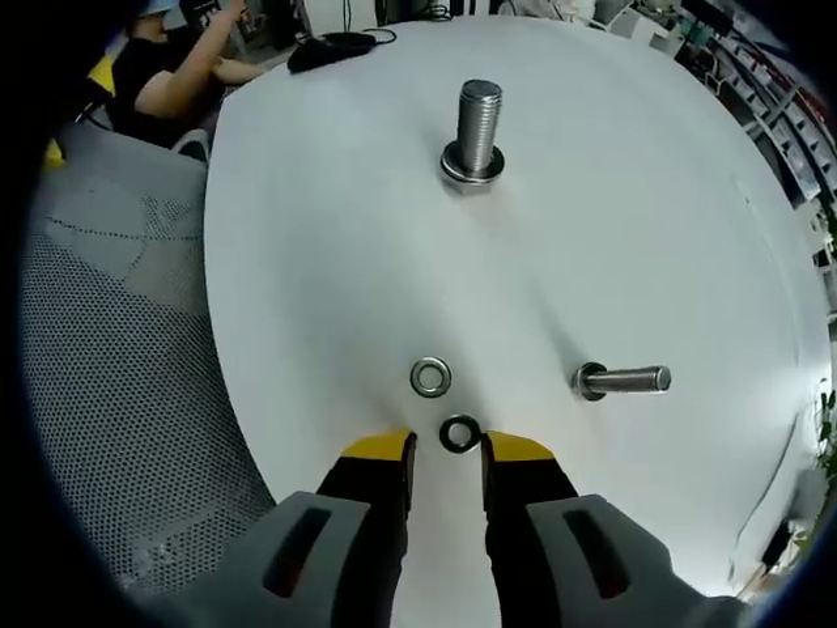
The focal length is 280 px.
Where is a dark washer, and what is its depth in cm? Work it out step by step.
Location: (458, 432)
Endpoints: (442, 443), (478, 425)
Span in pixels = √((478 - 442)² + (443 - 425)²) = 40 px
Actual span ≈ 1.9 cm
Distance = focal length × actual span / span in pixels = 280 × 1.9 / 40 = 13.3 cm
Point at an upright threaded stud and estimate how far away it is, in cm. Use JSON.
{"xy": [476, 130], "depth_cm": 11.0}
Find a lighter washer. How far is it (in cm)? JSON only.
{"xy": [429, 378], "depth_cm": 13.1}
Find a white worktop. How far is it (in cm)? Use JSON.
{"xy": [654, 236], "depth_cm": 14.7}
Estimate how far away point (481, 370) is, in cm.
13.2
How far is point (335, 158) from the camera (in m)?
0.166
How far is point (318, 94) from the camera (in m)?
0.192
